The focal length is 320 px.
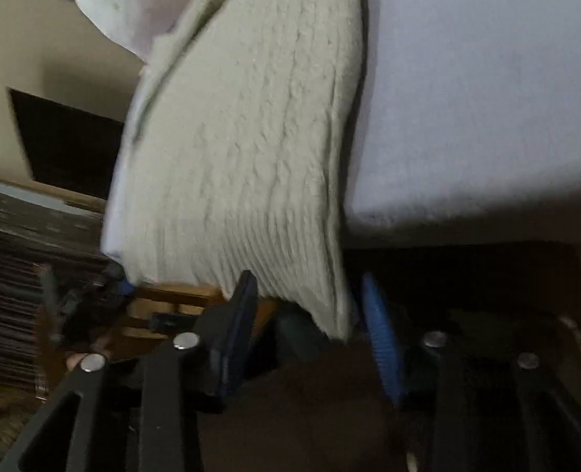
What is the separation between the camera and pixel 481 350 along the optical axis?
7.4cm

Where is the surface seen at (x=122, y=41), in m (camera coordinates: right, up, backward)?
(-0.356, 0.387, -0.516)

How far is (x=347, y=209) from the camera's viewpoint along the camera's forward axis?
13.6 cm

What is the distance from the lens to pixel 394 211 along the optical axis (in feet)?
0.390

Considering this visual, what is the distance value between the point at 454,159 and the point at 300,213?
71 mm

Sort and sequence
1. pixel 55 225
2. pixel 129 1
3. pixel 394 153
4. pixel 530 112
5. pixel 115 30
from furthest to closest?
pixel 55 225 > pixel 115 30 > pixel 129 1 > pixel 394 153 > pixel 530 112

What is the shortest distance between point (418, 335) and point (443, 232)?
0.050 meters

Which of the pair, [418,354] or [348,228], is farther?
[348,228]

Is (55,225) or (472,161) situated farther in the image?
(55,225)

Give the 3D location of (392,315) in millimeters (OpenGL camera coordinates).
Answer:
(30, -24, -93)

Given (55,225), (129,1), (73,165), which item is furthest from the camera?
(55,225)

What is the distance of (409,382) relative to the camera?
0.231 feet

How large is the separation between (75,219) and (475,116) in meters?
3.558

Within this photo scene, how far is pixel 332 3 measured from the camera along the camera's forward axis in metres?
0.152

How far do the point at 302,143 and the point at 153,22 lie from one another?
1.716 feet

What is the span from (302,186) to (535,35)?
0.118m

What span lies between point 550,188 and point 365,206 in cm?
7.2

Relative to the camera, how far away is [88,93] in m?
0.996

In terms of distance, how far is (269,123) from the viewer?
183 mm

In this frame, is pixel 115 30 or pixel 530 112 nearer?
pixel 530 112

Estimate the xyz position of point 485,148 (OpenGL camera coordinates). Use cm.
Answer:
(6.3, 2.7, -8.9)

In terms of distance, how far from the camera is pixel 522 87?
0.256 ft

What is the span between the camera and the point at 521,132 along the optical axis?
79mm
